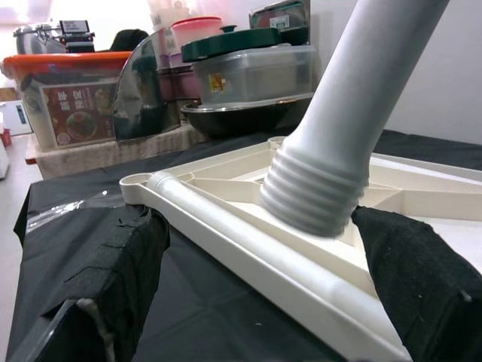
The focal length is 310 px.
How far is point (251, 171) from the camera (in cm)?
53.5
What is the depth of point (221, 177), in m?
0.498
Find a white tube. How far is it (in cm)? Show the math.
Position in the image: (317, 179)
Edge pixels: (317, 88), (386, 120)
Apparent size = sqrt((386 - 317)^2 + (120 - 88)^2) = 76 px
Actual size: about 3.2 cm
Distance from the camera = focal length * actual size / apparent size = 310 * 3.2 / 76 = 13.1 cm
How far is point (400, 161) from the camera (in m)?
0.436
